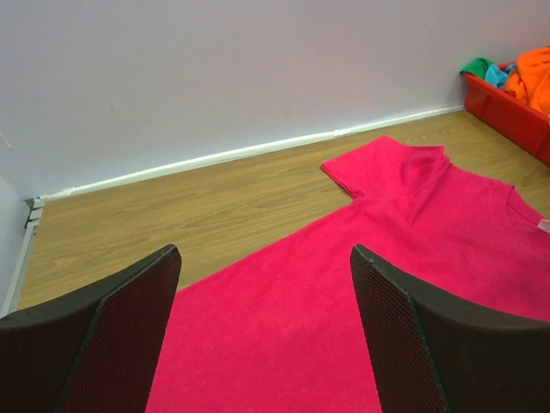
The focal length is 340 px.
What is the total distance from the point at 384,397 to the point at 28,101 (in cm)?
62.7

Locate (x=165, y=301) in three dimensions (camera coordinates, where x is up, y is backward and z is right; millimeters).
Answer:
(-36, -132, -44)

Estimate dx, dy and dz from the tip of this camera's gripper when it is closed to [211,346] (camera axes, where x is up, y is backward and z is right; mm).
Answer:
(-141, -245, -71)

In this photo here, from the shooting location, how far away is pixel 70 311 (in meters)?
0.077

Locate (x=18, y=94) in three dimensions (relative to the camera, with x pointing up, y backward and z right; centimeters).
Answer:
(17.6, -50.4, -39.2)

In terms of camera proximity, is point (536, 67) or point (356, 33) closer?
point (356, 33)

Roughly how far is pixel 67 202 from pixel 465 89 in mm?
840

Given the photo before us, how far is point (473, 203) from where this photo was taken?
0.533 meters

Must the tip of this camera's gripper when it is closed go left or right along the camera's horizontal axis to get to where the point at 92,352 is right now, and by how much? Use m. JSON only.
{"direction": "left", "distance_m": 0.039}

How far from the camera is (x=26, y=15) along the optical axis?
17.54 inches

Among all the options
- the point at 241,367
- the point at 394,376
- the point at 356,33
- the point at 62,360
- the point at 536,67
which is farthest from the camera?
the point at 536,67

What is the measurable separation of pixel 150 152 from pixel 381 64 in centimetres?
47.2

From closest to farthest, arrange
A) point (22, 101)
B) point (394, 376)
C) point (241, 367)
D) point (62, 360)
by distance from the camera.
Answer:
1. point (62, 360)
2. point (394, 376)
3. point (241, 367)
4. point (22, 101)

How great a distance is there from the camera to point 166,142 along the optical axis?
2.044ft

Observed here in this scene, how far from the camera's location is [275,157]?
64.9 cm

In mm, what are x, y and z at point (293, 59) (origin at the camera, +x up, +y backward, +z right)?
(265, -589, 28)

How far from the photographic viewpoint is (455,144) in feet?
2.147

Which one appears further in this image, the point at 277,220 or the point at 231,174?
the point at 231,174

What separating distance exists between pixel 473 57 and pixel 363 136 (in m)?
0.286

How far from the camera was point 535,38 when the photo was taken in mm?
707

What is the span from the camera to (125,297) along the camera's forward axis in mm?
98

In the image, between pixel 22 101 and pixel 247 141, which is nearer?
pixel 22 101

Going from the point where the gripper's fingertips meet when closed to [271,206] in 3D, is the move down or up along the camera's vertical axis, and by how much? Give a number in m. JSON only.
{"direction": "up", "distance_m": 0.026}

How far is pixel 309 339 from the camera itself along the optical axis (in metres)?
0.395

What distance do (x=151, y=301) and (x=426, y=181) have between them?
55.0 cm

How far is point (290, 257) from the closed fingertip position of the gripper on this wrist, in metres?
0.334

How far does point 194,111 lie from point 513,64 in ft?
2.190
